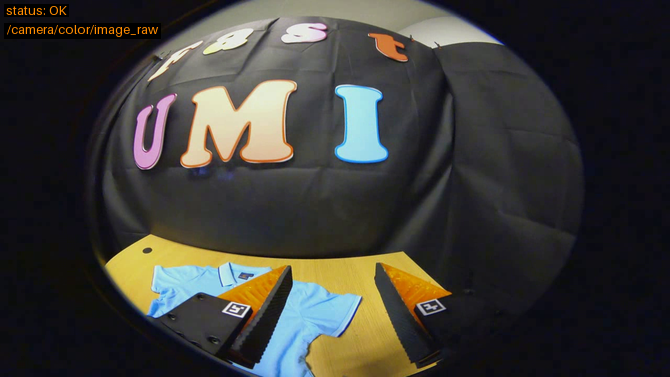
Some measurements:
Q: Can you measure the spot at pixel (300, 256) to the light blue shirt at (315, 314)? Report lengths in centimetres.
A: 25.3 centimetres
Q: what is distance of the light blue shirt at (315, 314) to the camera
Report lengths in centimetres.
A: 25.5 centimetres
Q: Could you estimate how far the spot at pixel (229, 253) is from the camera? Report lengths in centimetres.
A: 44.5 centimetres
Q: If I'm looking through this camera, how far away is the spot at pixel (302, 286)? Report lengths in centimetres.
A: 34.9 centimetres
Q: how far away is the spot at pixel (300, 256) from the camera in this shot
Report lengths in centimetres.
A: 49.2 centimetres
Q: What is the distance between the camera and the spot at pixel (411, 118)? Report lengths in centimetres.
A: 50.3 centimetres
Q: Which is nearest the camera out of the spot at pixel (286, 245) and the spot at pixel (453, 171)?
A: the spot at pixel (286, 245)
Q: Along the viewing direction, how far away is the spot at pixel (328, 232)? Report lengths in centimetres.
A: 49.5 centimetres
